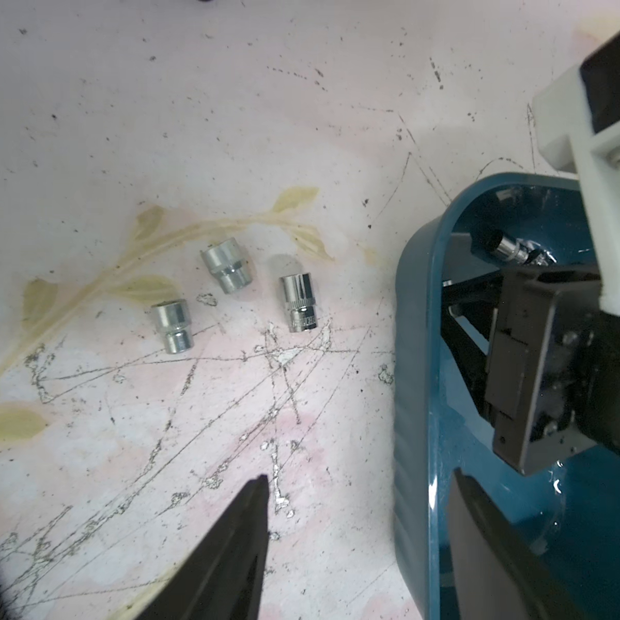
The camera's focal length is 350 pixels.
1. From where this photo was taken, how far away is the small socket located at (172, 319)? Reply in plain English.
16.6 cm.
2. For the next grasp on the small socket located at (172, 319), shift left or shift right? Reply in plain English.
Should be left.
